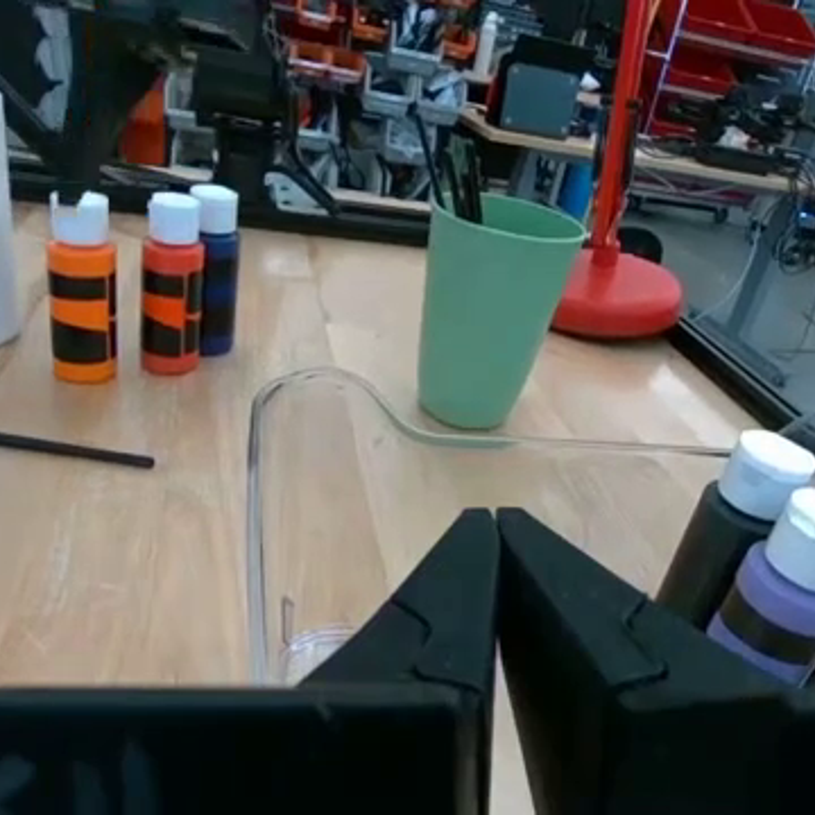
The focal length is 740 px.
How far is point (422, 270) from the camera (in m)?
0.678
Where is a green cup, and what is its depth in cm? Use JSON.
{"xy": [499, 263], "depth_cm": 37.7}
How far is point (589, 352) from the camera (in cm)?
58.0
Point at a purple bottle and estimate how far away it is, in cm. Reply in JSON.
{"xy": [786, 607], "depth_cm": 22.2}
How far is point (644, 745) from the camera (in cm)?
5.2
